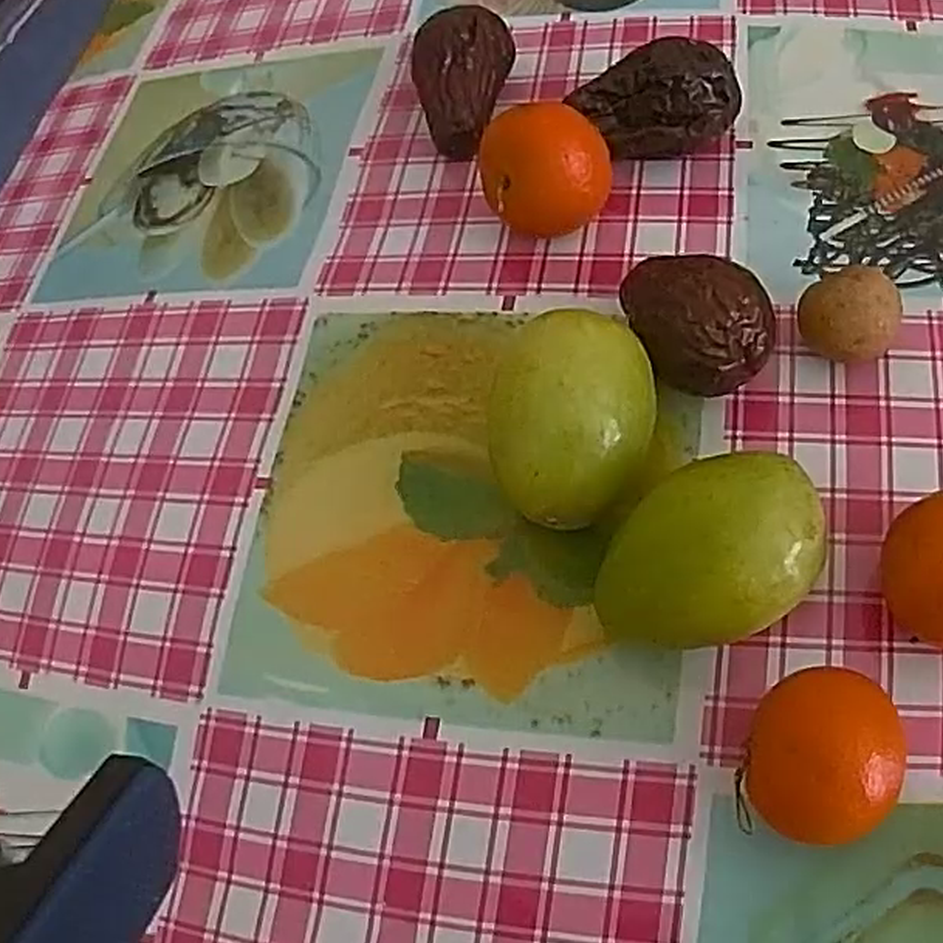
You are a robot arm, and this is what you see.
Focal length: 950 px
Question: If a person described the dark wrinkled fruit at 700,313 as being to the left of the small brown fruit at 855,307 here, did they make an error?
A: no
B: yes
Answer: A

Question: Suppose the frame were flipped horizontally; would the small brown fruit at 855,307 then be rightward of the dark wrinkled fruit at 700,313?
A: no
B: yes
Answer: A

